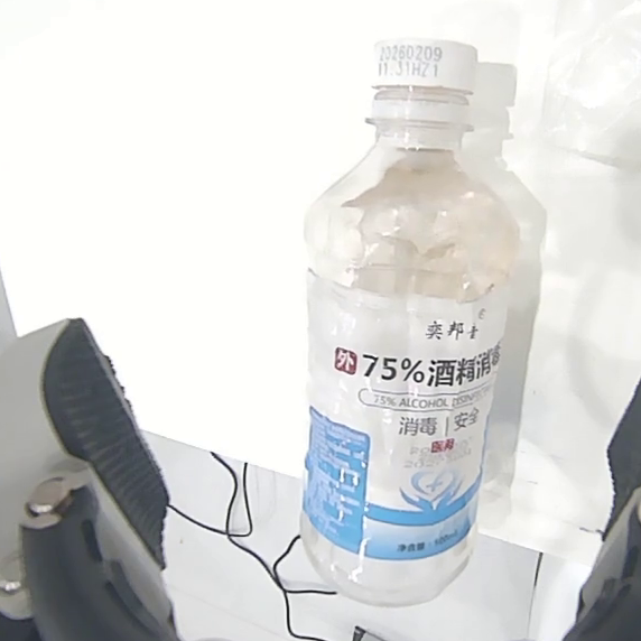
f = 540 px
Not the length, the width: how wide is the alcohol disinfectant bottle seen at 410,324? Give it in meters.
0.06

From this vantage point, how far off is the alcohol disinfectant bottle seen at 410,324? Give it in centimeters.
15

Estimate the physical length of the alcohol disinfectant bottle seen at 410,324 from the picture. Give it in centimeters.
18

